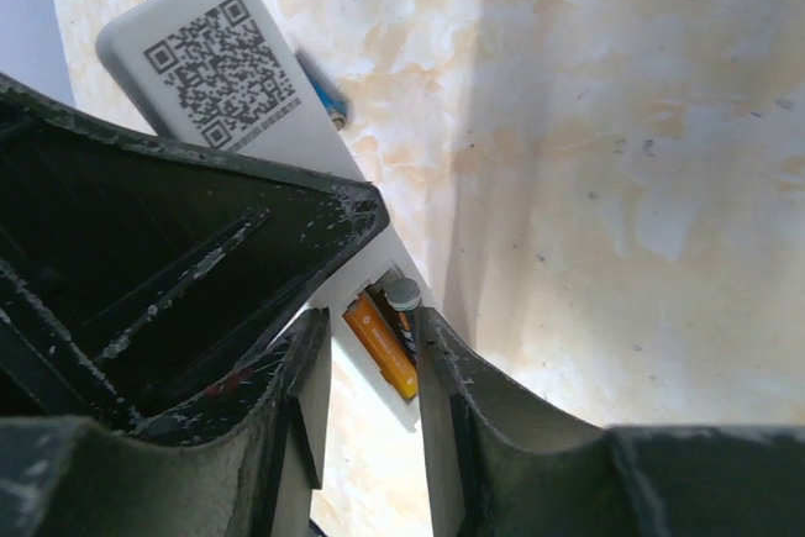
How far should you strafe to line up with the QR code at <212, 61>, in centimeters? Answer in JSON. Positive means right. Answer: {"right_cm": -3.4}
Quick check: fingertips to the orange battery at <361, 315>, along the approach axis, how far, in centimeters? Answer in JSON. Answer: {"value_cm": 0.5}
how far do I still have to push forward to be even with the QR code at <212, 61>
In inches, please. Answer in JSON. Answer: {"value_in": 1.0}
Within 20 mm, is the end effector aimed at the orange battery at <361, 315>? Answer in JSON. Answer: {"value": true}
